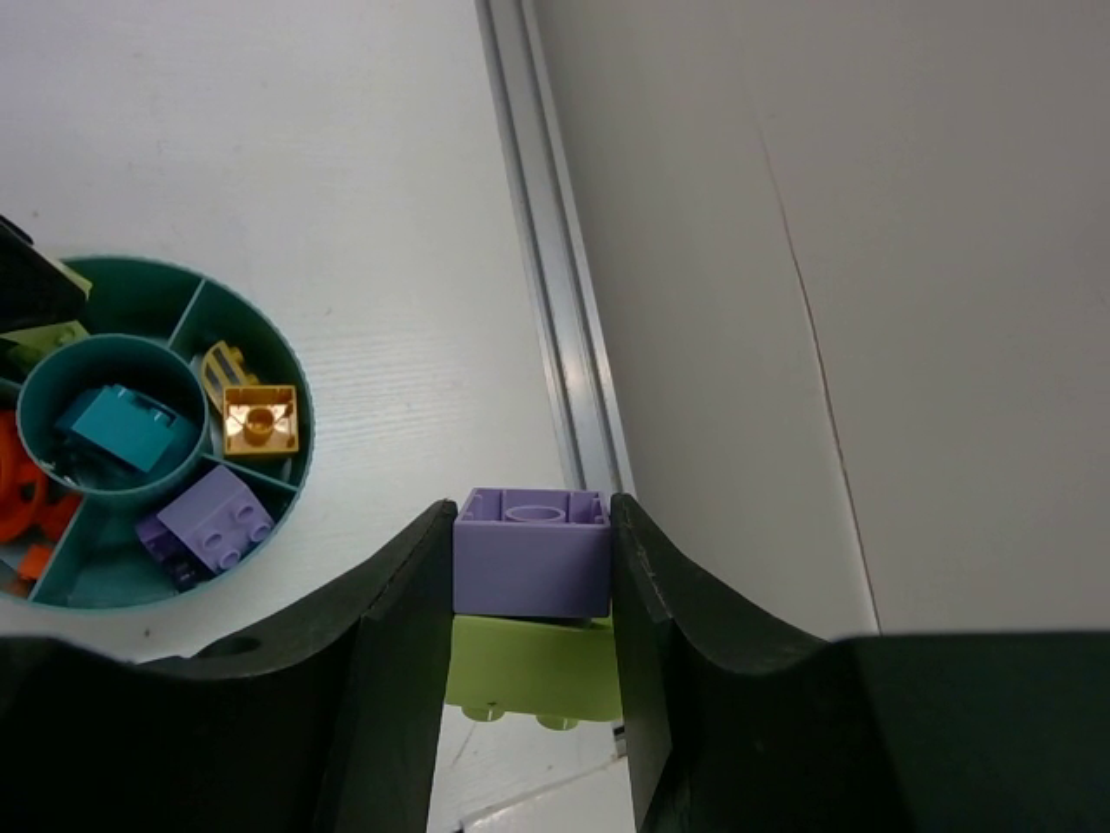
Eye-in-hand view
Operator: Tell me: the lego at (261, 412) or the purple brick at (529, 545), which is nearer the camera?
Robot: The purple brick.
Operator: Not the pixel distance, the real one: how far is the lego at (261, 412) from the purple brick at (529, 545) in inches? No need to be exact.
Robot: About 9 inches apart.
